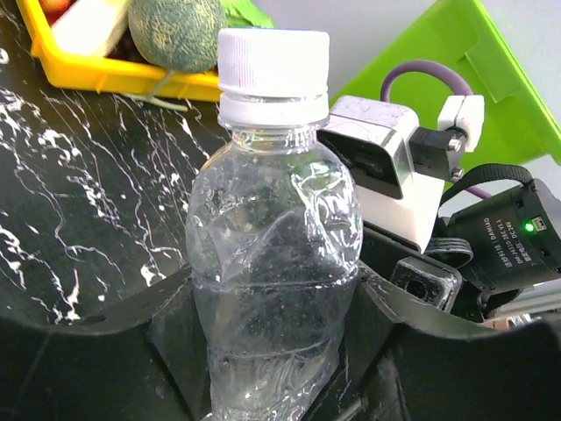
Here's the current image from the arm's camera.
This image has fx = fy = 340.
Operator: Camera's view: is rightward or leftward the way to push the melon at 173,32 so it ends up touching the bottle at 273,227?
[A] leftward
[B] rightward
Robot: [B]
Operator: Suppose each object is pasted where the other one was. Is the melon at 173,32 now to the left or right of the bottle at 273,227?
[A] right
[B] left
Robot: [A]
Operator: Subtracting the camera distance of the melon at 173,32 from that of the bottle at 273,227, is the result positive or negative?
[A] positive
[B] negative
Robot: [B]
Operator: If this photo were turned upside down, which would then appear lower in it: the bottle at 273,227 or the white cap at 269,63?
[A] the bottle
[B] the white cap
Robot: [B]
